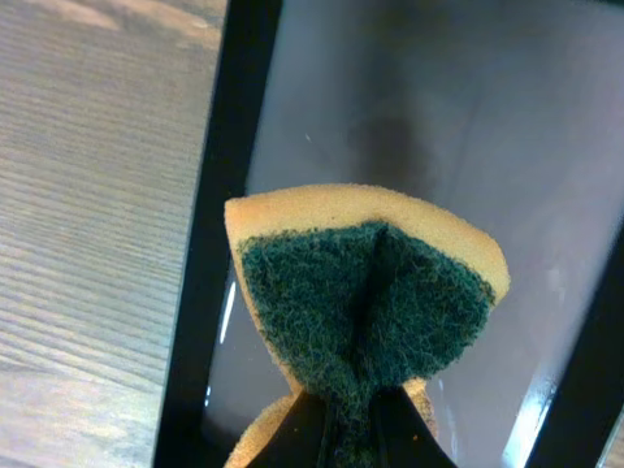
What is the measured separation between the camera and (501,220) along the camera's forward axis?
18.6cm

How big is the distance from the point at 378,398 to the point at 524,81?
0.16 m

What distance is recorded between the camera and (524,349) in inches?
7.78

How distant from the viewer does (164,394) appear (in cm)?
18.6

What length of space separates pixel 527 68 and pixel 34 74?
22.2 centimetres

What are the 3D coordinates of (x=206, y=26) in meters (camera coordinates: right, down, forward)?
(-0.046, -0.091, 0.191)

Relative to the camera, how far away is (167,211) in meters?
0.21

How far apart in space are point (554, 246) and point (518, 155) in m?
0.05

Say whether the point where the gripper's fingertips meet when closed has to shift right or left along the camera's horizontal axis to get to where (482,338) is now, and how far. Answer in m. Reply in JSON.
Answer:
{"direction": "right", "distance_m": 0.075}

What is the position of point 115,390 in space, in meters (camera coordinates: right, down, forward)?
(-0.106, 0.085, 0.239)

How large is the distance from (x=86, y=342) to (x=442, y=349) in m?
0.21

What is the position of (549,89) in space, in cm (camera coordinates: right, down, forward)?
(10.2, -6.2, 17.1)

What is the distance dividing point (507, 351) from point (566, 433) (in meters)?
0.05

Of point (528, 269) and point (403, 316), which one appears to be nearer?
point (403, 316)

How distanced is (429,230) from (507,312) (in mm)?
140

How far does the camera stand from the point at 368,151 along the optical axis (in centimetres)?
18.9

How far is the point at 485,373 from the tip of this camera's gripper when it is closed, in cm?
13.8

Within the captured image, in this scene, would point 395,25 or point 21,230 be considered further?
point 21,230

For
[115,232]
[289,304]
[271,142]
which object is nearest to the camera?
[289,304]

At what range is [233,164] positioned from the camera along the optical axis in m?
0.18

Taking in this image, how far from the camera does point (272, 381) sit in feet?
0.72

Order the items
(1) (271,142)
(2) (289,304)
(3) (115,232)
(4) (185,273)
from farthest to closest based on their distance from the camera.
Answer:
(3) (115,232) > (1) (271,142) > (4) (185,273) > (2) (289,304)

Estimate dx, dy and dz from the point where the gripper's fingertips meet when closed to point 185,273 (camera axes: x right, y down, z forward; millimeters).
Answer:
(-58, -18, 77)

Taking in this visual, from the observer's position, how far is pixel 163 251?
0.22m

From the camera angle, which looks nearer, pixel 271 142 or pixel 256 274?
pixel 256 274

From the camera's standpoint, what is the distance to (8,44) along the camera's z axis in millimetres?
206

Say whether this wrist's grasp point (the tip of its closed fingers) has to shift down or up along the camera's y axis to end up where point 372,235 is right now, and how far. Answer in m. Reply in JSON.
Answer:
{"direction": "up", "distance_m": 0.033}
